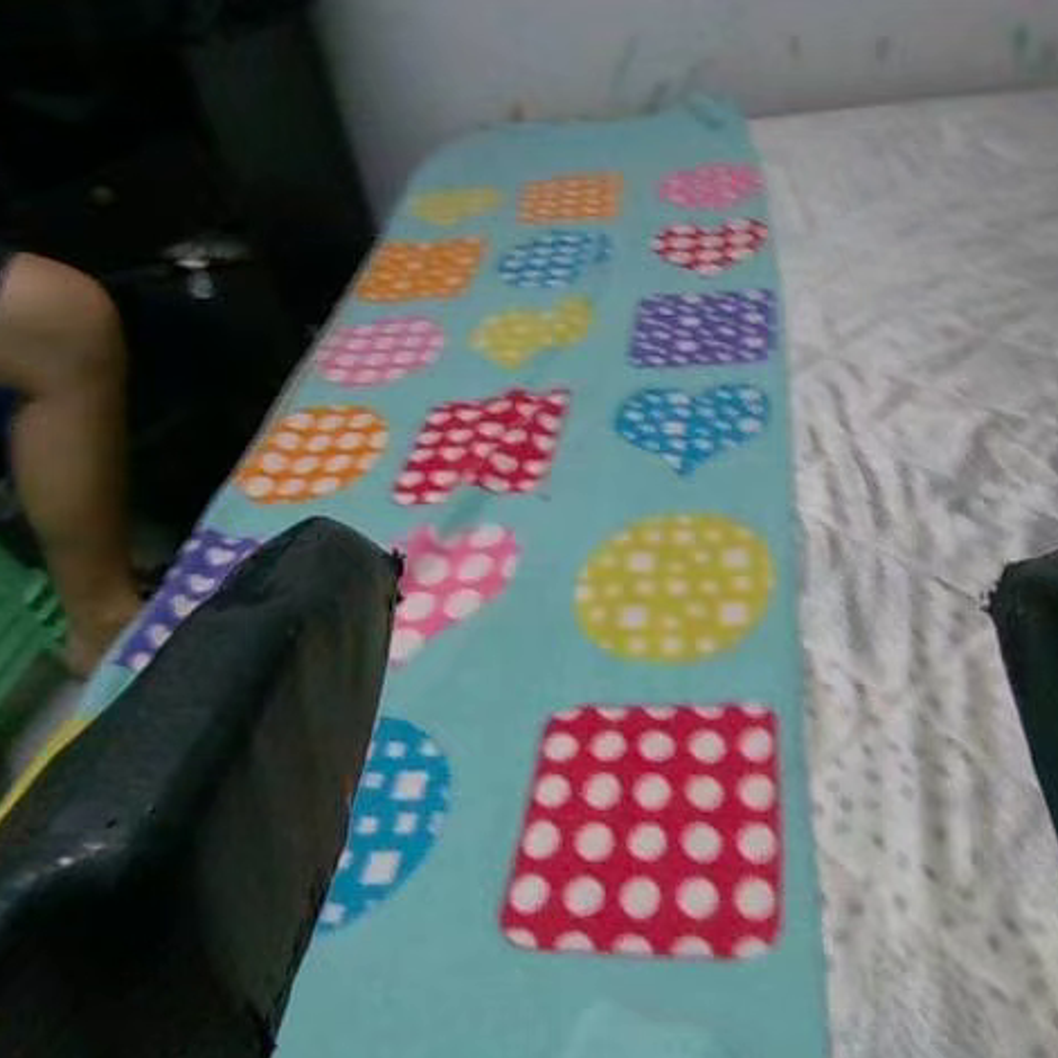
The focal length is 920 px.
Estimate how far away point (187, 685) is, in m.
0.06
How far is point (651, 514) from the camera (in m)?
0.65
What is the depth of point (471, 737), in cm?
52.3
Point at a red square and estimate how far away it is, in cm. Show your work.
Location: (651, 843)
Edges: (523, 831), (779, 831)
Apparent size = 779 − 523 = 256 px
True size ≈ 13.1 cm
Depth = focal length × true size ÷ apparent size = 920 × 13.1 ÷ 256 = 47.1 cm
